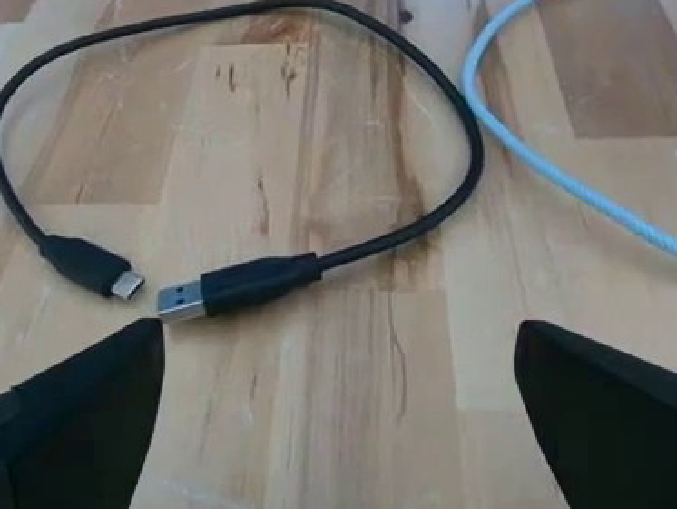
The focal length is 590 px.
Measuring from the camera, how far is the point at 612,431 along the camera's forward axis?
0.078 metres

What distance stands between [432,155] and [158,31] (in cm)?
13.3

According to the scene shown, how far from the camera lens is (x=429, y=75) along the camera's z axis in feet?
0.706

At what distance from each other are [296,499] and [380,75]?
150 millimetres

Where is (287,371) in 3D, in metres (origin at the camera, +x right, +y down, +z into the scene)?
(-0.014, 0.030, 0.152)

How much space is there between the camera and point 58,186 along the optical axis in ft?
0.628

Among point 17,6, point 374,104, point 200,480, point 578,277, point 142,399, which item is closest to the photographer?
point 142,399

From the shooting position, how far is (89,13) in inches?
10.03

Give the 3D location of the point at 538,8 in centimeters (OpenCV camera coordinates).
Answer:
(7.7, -9.6, 23.7)

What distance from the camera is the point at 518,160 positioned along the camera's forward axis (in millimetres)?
192

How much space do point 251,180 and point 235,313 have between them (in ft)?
0.162

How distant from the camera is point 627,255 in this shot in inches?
6.71

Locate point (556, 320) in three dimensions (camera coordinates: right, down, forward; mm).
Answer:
(56, 17, 159)

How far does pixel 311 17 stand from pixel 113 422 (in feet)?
0.665

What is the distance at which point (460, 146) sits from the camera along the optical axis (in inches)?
7.71

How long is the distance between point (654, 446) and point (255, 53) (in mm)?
199

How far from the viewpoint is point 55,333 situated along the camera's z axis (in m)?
0.159

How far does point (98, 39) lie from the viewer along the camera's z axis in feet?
0.765

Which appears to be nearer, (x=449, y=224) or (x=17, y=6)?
(x=449, y=224)

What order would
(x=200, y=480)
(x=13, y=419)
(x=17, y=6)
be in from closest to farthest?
(x=13, y=419), (x=200, y=480), (x=17, y=6)

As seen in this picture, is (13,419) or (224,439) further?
(224,439)

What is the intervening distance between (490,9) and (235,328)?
6.55 inches
